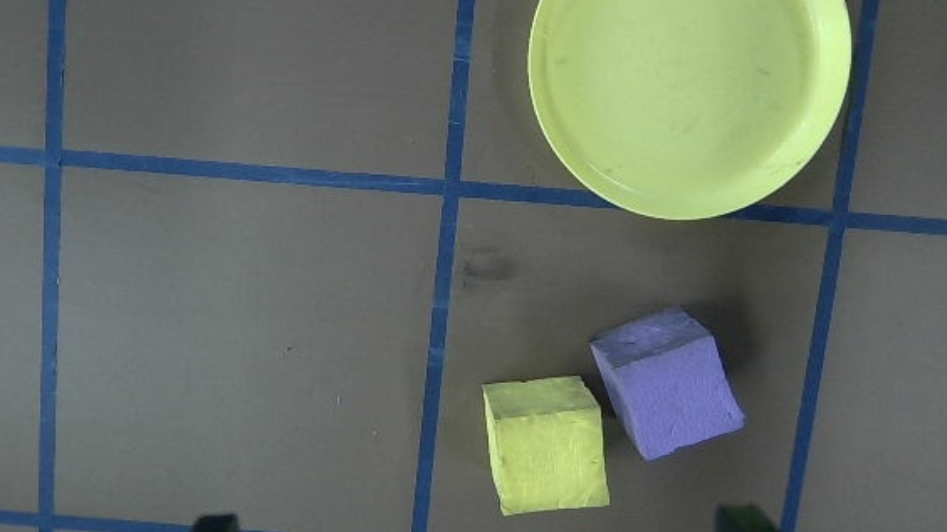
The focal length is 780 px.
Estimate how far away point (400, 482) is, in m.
0.503
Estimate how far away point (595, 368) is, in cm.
49.1
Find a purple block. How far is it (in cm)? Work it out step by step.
Pixel: (662, 368)
Endpoints: (642, 319), (692, 444)
Apparent span = sqrt((692 - 642)^2 + (444 - 319)^2) = 135 px
True span ≈ 7.8 cm
Distance = focal length * true span / apparent span = 780 * 7.8 / 135 = 45.1 cm
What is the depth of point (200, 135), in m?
0.472
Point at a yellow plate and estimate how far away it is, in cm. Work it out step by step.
Pixel: (690, 36)
Endpoints: (529, 55), (850, 55)
Apparent span = 850 - 529 = 321 px
True span ≈ 18.3 cm
Distance = focal length * true span / apparent span = 780 * 18.3 / 321 = 44.5 cm
